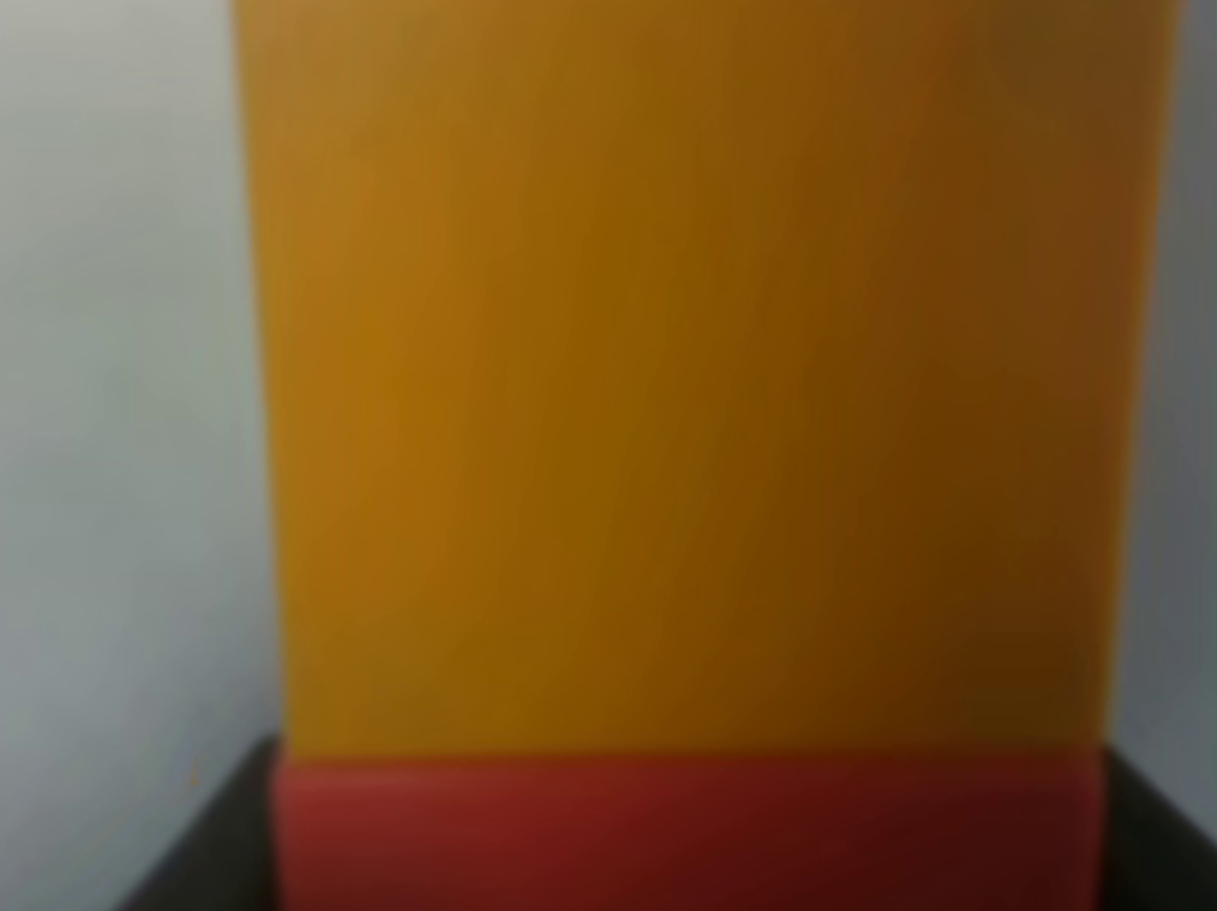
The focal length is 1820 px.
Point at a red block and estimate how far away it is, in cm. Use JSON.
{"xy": [687, 909], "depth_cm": 9.9}
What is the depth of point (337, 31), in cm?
8.4
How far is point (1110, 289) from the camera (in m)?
0.09
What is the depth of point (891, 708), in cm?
9.6
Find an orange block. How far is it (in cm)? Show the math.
Location: (702, 325)
Endpoints: (264, 312), (1139, 306)
Span in the image = √((1139 − 264)² + (312 − 306)²) = 875 px
Real span ≈ 4.2 cm
Distance = focal length × real span ÷ span in the image = 1820 × 4.2 ÷ 875 = 8.7 cm
